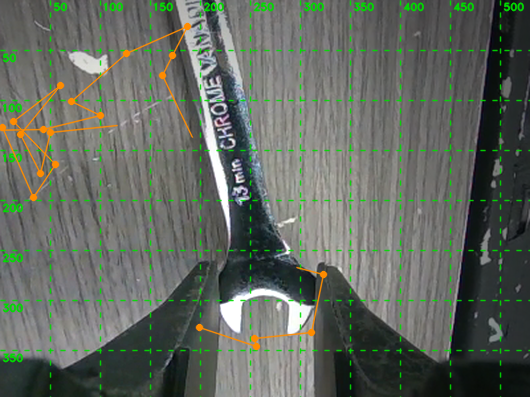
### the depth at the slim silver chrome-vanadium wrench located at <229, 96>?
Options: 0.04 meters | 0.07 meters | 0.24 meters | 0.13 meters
0.13 meters

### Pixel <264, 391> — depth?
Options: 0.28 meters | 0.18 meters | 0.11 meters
0.18 meters

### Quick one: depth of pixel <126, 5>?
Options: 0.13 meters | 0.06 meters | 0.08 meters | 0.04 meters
0.13 meters

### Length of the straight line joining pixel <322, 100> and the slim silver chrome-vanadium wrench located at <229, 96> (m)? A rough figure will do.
0.03 meters

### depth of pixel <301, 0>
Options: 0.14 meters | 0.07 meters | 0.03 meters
0.14 meters

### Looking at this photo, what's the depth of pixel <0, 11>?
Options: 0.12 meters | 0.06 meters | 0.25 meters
0.12 meters

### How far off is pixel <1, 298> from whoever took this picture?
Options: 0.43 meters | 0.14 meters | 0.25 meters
0.14 meters

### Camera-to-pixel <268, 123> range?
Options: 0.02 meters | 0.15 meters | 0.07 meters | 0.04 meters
0.15 meters

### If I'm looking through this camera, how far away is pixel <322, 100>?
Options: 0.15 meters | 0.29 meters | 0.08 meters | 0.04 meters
0.15 meters

